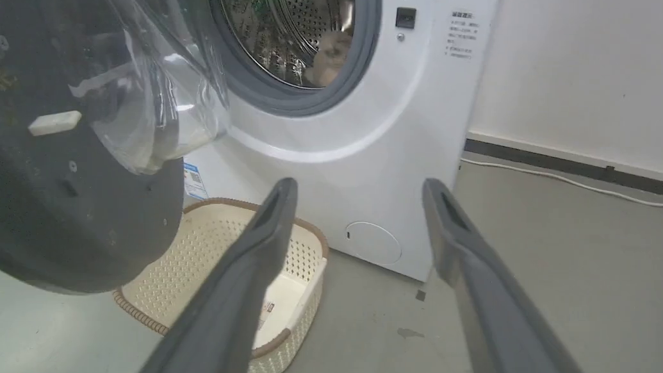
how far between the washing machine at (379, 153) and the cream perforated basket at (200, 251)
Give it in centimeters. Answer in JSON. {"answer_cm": 41.2}
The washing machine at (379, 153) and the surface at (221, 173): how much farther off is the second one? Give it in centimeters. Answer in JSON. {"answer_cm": 21.9}
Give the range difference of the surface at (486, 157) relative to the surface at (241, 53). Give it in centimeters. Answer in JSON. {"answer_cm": 36.0}
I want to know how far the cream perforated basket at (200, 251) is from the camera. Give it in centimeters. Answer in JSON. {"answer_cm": 63.6}
